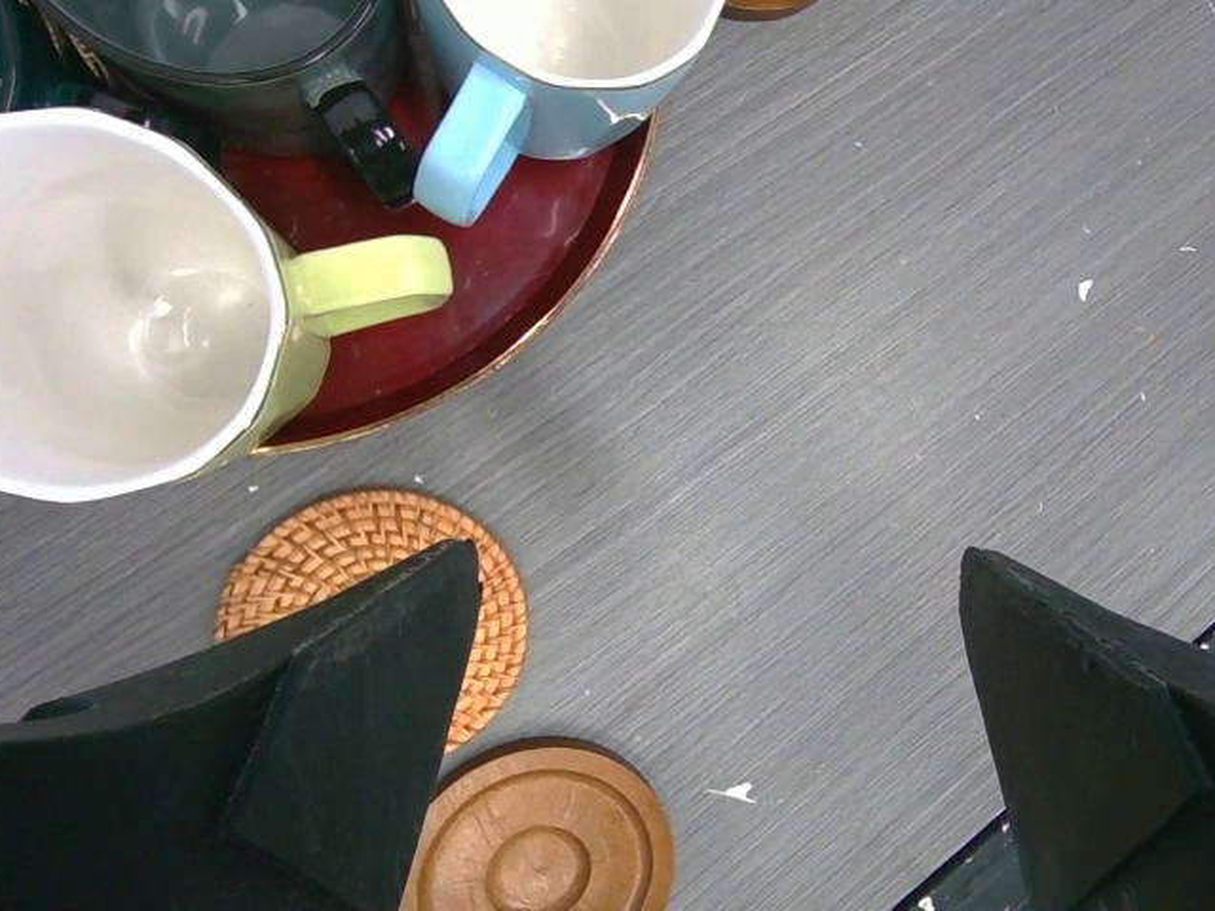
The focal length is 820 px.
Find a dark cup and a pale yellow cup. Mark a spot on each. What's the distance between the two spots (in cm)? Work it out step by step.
Dark cup: pixel (280, 67), depth ≈ 20.4 cm
Pale yellow cup: pixel (135, 317), depth ≈ 26.0 cm
Difference across the image ≈ 9.4 cm
Depth difference = 26.0 − 20.4 = 5.6 cm
Distance = √(difference across the image² + depth difference²) = √(9.4² + 5.6²) = 10.9 cm
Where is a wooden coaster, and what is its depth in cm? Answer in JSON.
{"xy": [543, 839], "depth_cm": 32.7}
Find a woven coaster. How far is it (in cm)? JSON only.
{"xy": [365, 530], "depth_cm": 29.9}
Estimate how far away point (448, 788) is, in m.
0.311
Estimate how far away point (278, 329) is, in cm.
18.6
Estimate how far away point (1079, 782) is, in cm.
9.9
